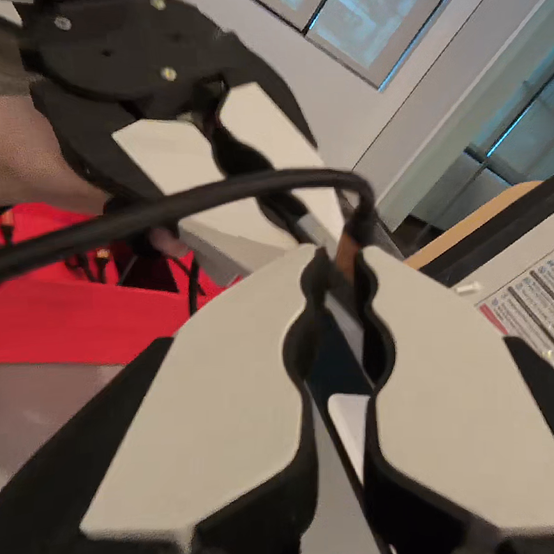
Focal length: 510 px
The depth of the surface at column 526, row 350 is 0.09 m.
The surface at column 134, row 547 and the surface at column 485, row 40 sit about 3.74 m from each other.
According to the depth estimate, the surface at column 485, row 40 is 3.16 m from the camera.
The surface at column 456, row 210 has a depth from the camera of 4.57 m.
